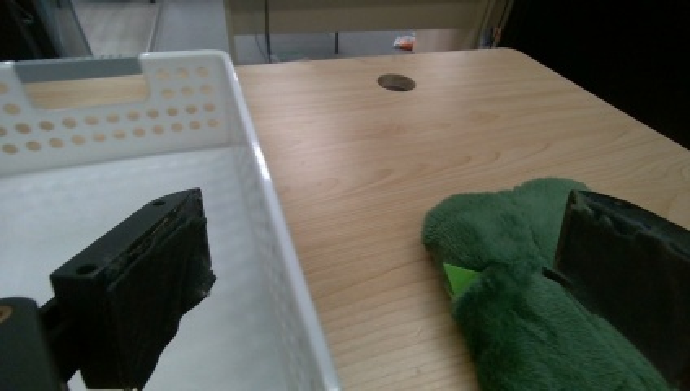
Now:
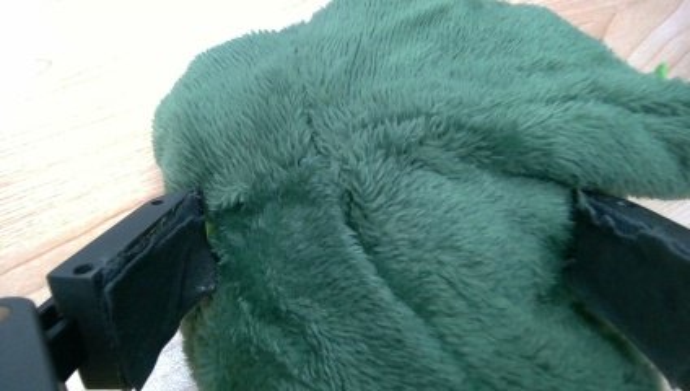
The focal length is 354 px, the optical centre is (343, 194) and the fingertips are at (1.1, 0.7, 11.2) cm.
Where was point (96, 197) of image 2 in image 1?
[380, 258]
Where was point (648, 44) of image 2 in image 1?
out of view
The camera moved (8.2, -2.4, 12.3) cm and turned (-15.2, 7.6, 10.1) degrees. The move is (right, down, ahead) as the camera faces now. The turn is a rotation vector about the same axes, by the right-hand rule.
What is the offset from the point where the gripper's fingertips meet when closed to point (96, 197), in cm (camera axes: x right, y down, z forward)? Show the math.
In image 1: (380, 258)
Lens distortion: small
Corrected for the turn = (380, 258) rotated by (15.2, -7.6, -10.1) degrees = (335, 160)
Parallax in x = 335 - 96 = 239 px
Pixels from centre = 335 - 343 = -8 px
Depth = (focal length * move right - pixels from centre * move ahead) / parallax = (354 * 8.2 - (-8) * 12.3) / 239 = (2902.8 - (-98.4)) / 239 = 3001.2 / 239 = 12.6 cm
Right of the camera = (x - centre x) * depth / focal length = (96 - 343) * 12.6 / 354 = -8.8 cm
Down from the camera = (y - centre y) * depth / focal length = (197 - 194) * 12.6 / 354 = 0.1 cm
Offset = (right, down, depth) - fingertips = (-8.8, 0.1, 12.6) - (1.1, 0.7, 11.2) = (-9.9, -0.6, 1.4) cm
If I closed now, would that point be between the fingertips? no
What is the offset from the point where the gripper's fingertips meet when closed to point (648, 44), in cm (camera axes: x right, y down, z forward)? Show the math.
In image 1: out of view, so can't triangulate
Estimated depth: about 19.8 cm
Right of the camera: about 17.3 cm
Down from the camera: about -8.5 cm
Offset = (right, down, depth) - fingertips = (17.3, -8.5, 19.8) - (1.1, 0.7, 11.2) = (16.2, -9.2, 8.6) cm
If I closed now, would that point be between the fingertips? no
